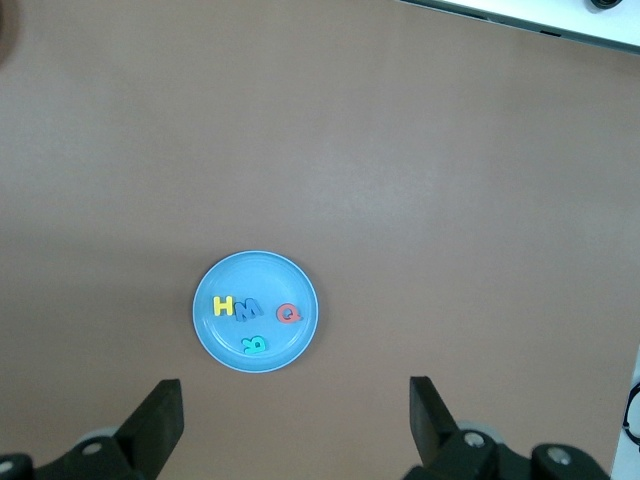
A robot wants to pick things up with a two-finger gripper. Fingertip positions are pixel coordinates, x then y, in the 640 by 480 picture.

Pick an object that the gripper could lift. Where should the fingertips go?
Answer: [[246, 286], [250, 331]]

